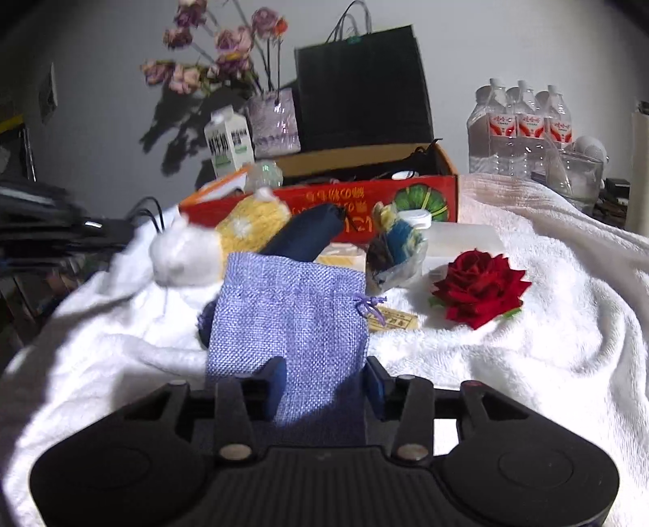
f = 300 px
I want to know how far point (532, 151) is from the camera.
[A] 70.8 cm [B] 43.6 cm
B
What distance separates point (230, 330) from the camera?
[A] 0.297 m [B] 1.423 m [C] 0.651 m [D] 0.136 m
D
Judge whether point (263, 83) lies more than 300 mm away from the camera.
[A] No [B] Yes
B
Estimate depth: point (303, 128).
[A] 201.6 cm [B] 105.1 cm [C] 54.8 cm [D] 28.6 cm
C
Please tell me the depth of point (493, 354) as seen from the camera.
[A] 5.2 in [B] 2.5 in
A
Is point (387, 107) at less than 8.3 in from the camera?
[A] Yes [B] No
B
